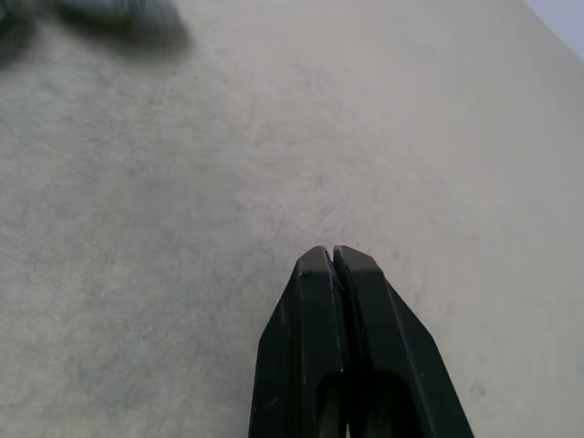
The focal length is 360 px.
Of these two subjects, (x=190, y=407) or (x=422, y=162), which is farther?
(x=422, y=162)

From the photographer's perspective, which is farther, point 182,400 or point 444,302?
point 444,302

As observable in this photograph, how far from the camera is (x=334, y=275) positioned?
0.257 ft

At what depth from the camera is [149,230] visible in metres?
0.130

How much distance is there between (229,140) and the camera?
163mm

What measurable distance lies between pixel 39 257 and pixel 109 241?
20 mm

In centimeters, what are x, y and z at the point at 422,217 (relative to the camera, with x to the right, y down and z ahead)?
(7.4, -0.1, 19.7)

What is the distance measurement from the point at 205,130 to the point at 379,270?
0.112 m

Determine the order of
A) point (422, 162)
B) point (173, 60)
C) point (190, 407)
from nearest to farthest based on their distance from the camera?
point (190, 407), point (173, 60), point (422, 162)

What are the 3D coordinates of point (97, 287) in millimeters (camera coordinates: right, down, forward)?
(-60, 22, 114)

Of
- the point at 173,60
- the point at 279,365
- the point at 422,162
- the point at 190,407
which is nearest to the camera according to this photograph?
the point at 279,365

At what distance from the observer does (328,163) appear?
185mm

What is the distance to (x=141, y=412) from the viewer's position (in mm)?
103

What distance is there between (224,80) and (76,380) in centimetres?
13.9

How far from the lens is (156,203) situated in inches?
5.33

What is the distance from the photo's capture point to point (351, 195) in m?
0.182

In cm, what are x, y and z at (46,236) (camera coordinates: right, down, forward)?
(-7.7, 0.6, 11.4)

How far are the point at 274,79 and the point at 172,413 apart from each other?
161mm

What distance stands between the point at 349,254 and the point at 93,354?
8.1 cm

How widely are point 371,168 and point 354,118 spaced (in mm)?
35

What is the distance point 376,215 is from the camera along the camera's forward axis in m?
0.182

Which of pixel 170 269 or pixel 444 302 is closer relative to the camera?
pixel 170 269

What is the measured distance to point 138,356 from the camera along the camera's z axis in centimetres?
11.0
